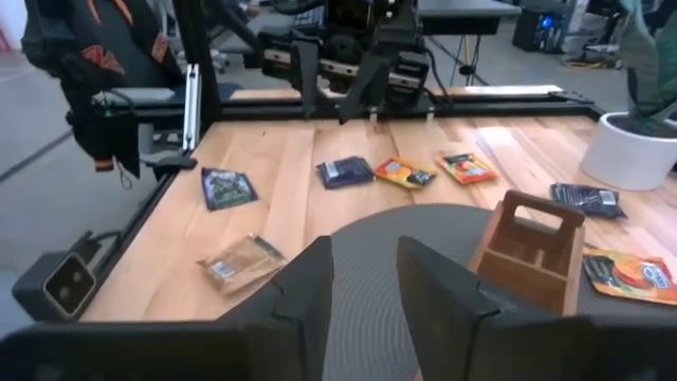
The distance between the lens and pixel x=330, y=131 is 2 feet.
Relative to pixel x=430, y=166, pixel x=536, y=87 is further back by 1 foot.
The image puts pixel x=495, y=68 at a depth of 12 feet.
The range from the camera to pixel x=515, y=35 is 15 feet.
